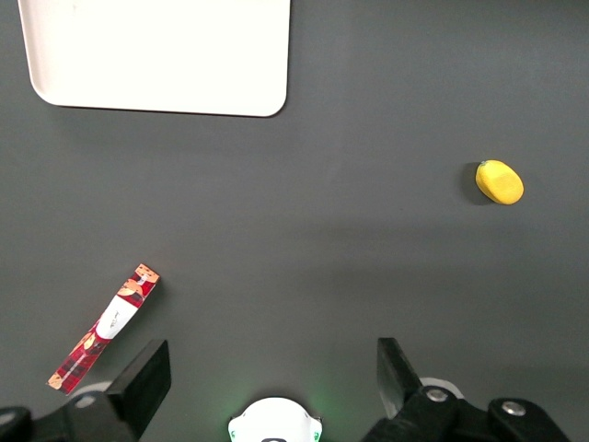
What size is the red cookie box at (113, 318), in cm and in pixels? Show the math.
True size ~ 24.5 cm
Edges: (58, 389), (151, 270)
Apparent size = sqrt((151 - 58)**2 + (389 - 270)**2) = 151 px
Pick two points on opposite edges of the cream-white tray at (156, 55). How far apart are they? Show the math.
True size ~ 37.9 cm
Edges: (27, 58), (287, 58)
Apparent size = 287 - 27 = 260 px
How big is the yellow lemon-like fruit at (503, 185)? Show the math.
True size ~ 8.5 cm
Edges: (477, 165), (520, 199)
Apparent size = sqrt((520 - 477)**2 + (199 - 165)**2) = 55 px
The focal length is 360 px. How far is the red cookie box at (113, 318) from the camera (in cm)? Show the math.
Distance from the camera = focal length * true size / apparent size = 360 * 24.5 / 151 = 58.4 cm
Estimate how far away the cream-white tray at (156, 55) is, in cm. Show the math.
Distance from the camera = focal length * true size / apparent size = 360 * 37.9 / 260 = 52.5 cm
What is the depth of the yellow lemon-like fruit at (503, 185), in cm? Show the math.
Distance from the camera = focal length * true size / apparent size = 360 * 8.5 / 55 = 55.6 cm
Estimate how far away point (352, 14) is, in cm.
52.1
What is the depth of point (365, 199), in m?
0.594
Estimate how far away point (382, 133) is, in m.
0.566
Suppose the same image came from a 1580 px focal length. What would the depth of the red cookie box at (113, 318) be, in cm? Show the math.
Distance from the camera = focal length * true size / apparent size = 1580 * 24.5 / 151 = 256.4 cm
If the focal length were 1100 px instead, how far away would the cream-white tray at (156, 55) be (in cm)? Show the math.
Distance from the camera = focal length * true size / apparent size = 1100 * 37.9 / 260 = 160.3 cm
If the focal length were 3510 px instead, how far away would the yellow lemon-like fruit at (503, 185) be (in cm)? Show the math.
Distance from the camera = focal length * true size / apparent size = 3510 * 8.5 / 55 = 542.5 cm
